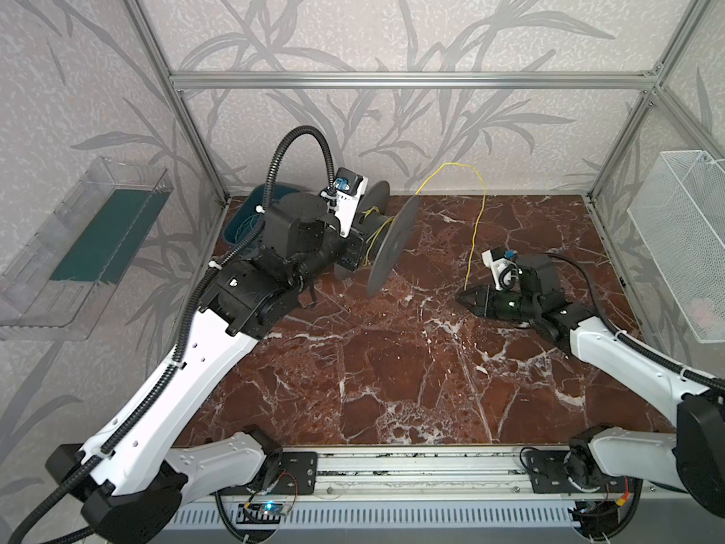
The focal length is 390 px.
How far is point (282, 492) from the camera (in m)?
0.726
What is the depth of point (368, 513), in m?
0.716
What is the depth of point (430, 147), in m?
1.149
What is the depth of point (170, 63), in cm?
93.6
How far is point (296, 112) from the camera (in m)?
1.056
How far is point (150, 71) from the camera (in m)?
0.918
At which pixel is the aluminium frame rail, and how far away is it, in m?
(181, 82), 0.959 m
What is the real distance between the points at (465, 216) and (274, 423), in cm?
73.9
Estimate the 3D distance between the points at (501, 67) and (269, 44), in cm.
56.3
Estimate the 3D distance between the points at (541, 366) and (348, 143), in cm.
77.2
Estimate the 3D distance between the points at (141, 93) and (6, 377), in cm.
61.3
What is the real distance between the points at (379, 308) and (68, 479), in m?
0.683
